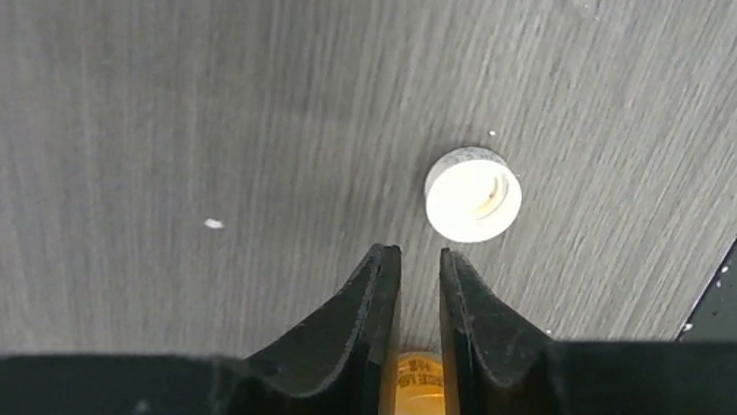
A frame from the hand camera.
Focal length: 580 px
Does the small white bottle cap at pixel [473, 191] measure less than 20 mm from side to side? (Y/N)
N
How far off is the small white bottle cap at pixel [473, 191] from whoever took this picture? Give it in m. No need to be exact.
Estimated at 0.19 m.
